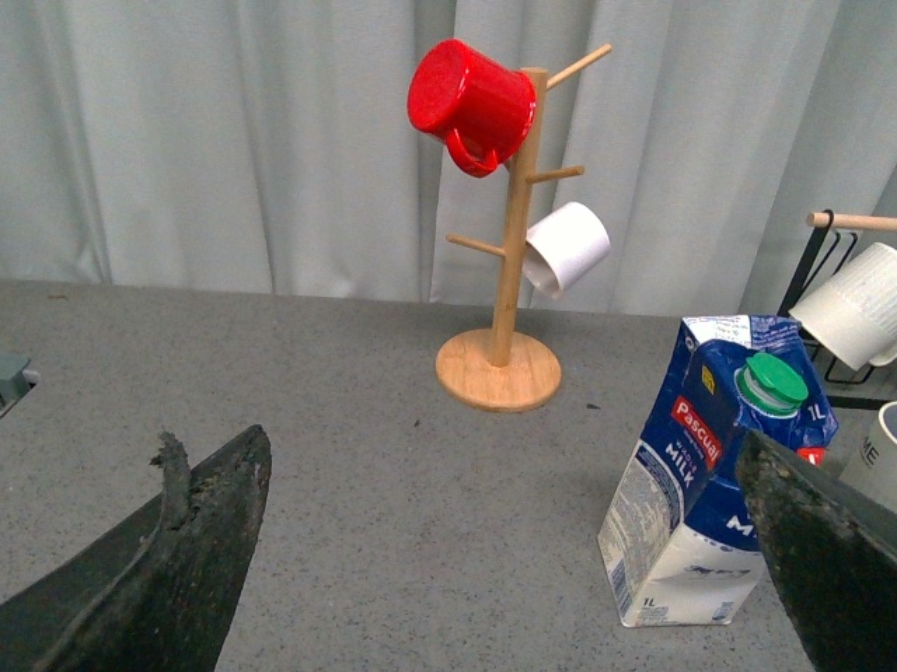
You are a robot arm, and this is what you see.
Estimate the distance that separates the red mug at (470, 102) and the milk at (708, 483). Approximately 27.8 cm.
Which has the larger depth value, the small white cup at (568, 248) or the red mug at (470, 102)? The small white cup.
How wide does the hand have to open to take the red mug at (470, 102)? Approximately 9.3 cm.
